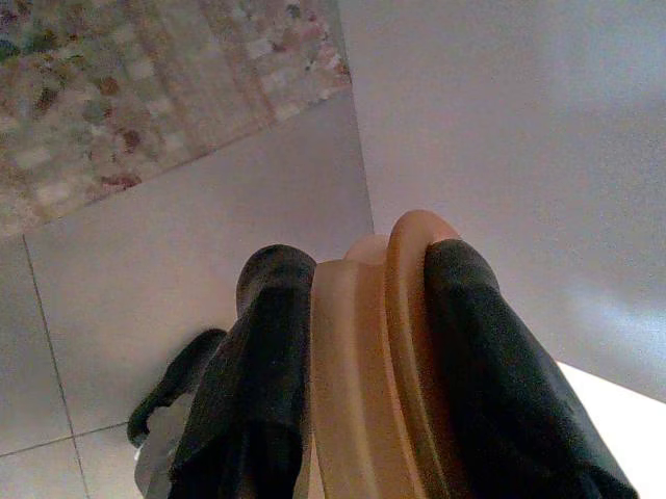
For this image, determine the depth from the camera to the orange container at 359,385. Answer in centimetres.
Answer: 6.9 cm
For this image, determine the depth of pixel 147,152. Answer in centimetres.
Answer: 57.4 cm
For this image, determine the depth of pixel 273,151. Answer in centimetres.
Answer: 61.2 cm
